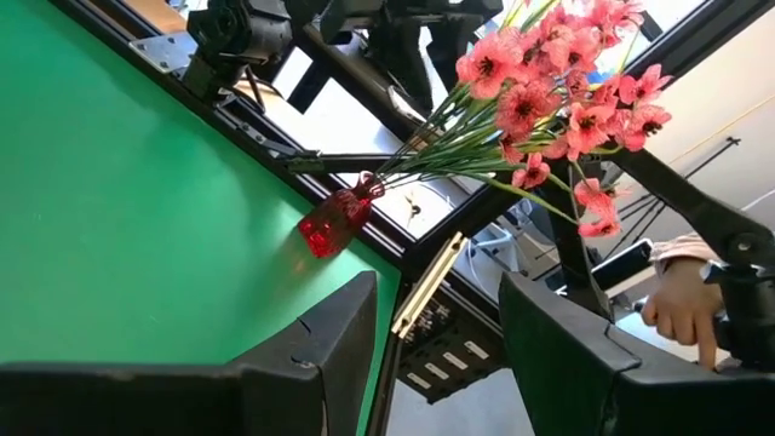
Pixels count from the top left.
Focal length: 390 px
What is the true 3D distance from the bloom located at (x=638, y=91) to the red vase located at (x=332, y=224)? Around 13.2 in
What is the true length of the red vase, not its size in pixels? Around 4.6 in
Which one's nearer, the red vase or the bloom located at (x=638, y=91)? The bloom
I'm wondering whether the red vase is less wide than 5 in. Yep
